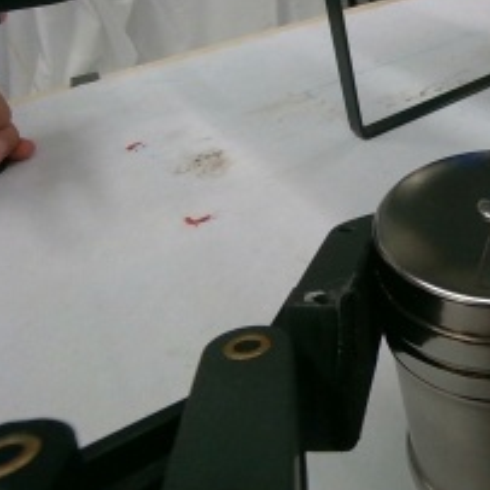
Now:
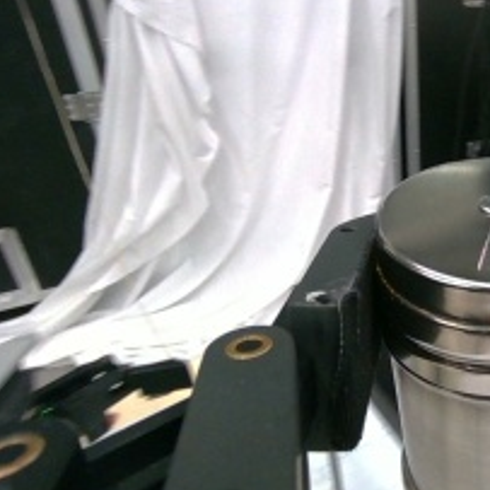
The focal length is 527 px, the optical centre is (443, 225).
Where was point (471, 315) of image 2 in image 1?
moved
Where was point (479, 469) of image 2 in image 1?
moved
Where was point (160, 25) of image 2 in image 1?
out of view
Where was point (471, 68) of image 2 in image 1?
out of view
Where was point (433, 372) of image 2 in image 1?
moved
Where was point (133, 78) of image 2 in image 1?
out of view
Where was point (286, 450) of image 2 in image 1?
on the gripper
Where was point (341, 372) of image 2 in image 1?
on the gripper
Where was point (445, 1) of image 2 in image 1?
out of view
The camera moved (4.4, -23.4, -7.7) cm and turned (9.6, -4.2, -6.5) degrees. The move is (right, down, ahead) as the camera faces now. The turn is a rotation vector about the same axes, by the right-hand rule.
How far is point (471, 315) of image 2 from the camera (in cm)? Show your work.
In image 1: it moved, so can't triangulate
Depth ≈ 7.3 cm
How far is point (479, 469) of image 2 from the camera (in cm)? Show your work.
In image 1: it moved, so can't triangulate
Depth ≈ 8.6 cm
